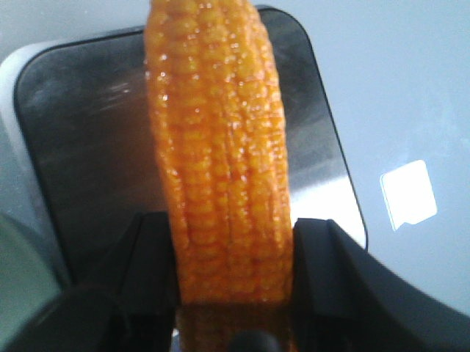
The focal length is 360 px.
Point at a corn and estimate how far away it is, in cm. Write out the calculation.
Location: (216, 104)
Edges: (156, 156), (285, 147)
Size in pixels = sqrt((285 - 156)^2 + (156 - 147)^2) = 129 px
Real size ≈ 3.5 cm
Depth = focal length * real size / size in pixels = 360 * 3.5 / 129 = 9.8 cm
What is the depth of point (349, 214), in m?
0.187
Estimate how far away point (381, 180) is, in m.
0.248
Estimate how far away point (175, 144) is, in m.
0.094
